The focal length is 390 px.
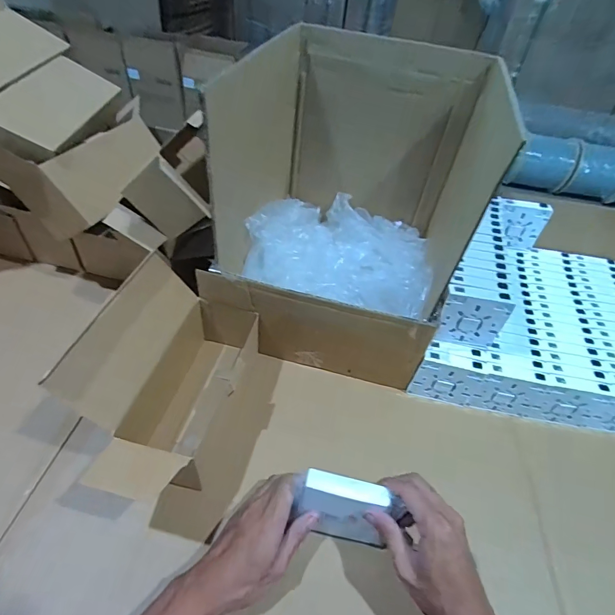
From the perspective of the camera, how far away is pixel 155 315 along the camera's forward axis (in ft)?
1.54

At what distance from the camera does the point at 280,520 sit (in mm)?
387

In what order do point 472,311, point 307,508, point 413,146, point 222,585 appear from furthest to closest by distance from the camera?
1. point 413,146
2. point 472,311
3. point 307,508
4. point 222,585

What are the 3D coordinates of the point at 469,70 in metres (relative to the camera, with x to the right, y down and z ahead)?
(0.228, -0.335, 0.543)

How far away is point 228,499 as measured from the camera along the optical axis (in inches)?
17.92

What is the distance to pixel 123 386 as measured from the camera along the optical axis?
1.373 feet

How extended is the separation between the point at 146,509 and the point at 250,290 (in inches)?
11.12

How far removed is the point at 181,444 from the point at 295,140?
19.91 inches

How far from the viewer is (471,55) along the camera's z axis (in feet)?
1.74

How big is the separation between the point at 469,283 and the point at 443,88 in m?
0.30

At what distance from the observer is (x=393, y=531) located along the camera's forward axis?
37.1cm

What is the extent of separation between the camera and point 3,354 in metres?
0.53

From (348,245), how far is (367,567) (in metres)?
0.43

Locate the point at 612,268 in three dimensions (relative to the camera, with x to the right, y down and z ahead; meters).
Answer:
(0.560, -0.072, 0.707)

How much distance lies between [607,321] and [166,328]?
66.7 cm

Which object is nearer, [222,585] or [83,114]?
[222,585]

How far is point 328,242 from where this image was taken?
2.031 feet

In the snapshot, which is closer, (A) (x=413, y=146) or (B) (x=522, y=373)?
(B) (x=522, y=373)

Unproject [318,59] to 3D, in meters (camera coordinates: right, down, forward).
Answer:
(0.016, -0.368, 0.573)

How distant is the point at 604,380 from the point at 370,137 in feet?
1.66

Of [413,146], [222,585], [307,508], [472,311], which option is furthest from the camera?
[413,146]

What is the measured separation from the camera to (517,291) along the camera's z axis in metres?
0.64

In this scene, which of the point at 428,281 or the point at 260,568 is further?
the point at 428,281
